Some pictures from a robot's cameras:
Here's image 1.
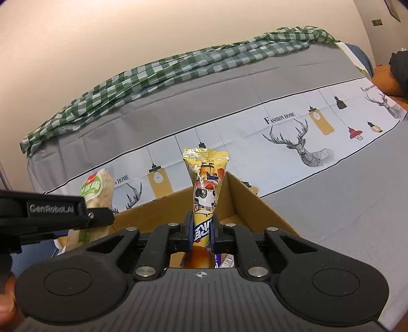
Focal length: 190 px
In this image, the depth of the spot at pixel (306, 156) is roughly 54.7 centimetres.
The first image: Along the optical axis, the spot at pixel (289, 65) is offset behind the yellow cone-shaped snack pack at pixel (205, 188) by 52.0 centimetres.
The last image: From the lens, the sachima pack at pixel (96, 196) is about 17.6 centimetres away.
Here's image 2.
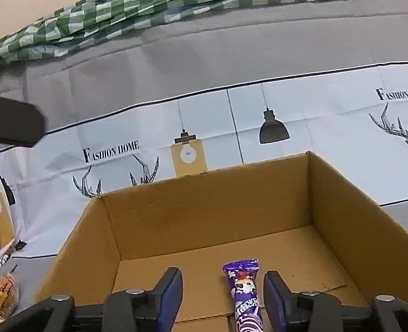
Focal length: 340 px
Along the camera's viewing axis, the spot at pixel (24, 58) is 64.2 centimetres out.
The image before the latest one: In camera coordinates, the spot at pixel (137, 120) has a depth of 59.3 centimetres.
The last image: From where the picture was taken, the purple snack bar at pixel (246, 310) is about 28.4 centimetres away.
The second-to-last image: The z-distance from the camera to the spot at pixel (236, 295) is 4.6 centimetres.
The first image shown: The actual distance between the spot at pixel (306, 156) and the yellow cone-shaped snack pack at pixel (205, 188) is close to 53.6 centimetres.
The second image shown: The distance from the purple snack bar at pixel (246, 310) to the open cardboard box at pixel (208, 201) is 16.4 centimetres.
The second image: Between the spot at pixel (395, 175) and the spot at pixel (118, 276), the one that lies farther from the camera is the spot at pixel (395, 175).
